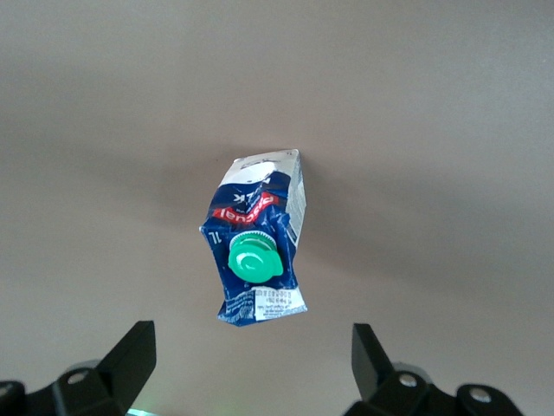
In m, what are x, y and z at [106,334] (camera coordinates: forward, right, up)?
(0.495, -0.256, -0.186)

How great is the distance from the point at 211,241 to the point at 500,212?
354 millimetres

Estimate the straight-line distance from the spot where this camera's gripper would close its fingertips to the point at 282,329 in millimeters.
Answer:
331

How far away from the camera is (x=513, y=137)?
35.9cm

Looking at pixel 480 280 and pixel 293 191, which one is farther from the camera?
pixel 480 280

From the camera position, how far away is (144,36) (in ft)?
1.11

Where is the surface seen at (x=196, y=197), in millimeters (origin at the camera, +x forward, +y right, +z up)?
(403, -99, 15)

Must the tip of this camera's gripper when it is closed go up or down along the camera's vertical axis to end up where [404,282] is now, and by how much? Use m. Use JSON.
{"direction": "down", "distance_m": 0.035}

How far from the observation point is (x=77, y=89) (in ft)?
1.18

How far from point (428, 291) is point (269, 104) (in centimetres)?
31.3

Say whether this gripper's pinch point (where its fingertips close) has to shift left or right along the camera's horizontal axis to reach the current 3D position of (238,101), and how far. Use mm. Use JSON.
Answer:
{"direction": "left", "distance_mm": 33}

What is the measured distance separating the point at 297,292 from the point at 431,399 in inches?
4.68

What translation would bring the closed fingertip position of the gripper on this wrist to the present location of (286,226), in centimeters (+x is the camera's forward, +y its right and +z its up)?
(4.5, 1.5, 4.9)

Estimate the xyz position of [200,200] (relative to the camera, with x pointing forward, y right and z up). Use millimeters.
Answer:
(405, -95, 11)

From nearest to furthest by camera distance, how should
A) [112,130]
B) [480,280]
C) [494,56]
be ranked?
[494,56], [112,130], [480,280]

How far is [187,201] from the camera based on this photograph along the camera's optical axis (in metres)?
0.41

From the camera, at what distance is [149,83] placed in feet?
1.17

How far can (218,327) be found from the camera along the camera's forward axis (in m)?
0.48

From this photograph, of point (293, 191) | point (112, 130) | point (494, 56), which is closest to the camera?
point (293, 191)

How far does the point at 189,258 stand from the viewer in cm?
43.7

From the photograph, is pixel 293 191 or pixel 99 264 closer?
pixel 293 191

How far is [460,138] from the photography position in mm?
362

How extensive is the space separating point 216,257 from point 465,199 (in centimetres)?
31.3

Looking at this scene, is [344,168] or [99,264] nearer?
[344,168]

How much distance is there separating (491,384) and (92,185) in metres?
0.62

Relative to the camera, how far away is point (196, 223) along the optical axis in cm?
41.7

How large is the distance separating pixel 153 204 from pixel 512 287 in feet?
1.54
